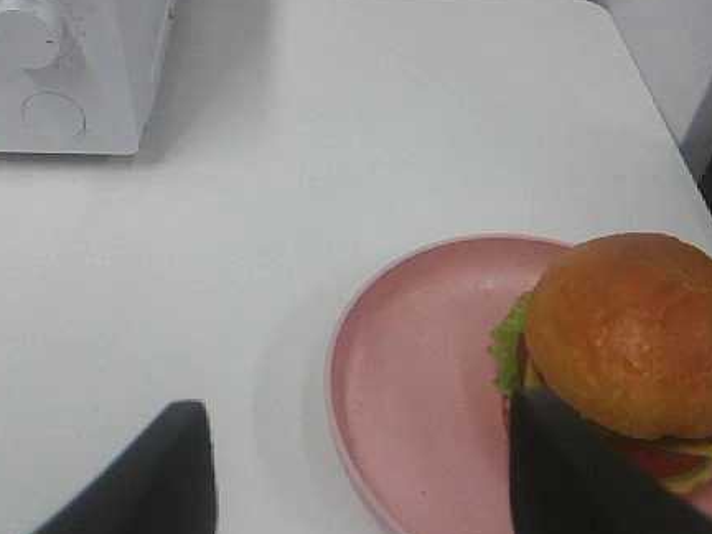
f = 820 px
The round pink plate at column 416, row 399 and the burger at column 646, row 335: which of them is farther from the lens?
the round pink plate

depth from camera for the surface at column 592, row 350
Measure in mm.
346 mm

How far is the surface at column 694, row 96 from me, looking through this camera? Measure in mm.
578 mm

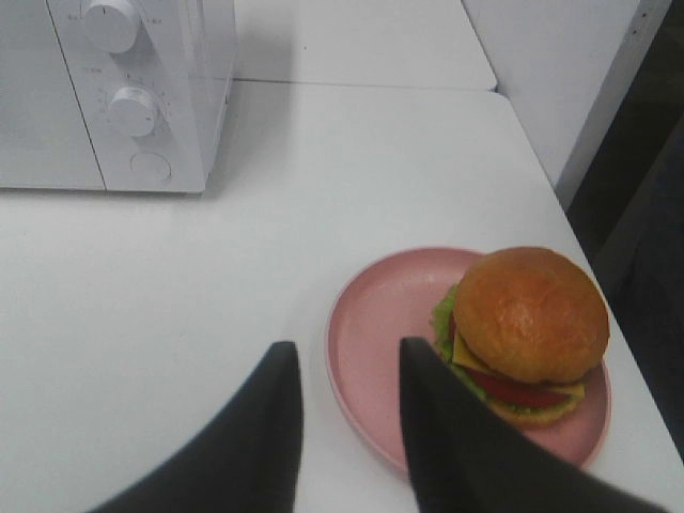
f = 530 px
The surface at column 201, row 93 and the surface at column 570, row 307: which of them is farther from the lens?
the surface at column 201, row 93

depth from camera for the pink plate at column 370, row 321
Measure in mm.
440 mm

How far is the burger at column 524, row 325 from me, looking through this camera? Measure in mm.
340 mm

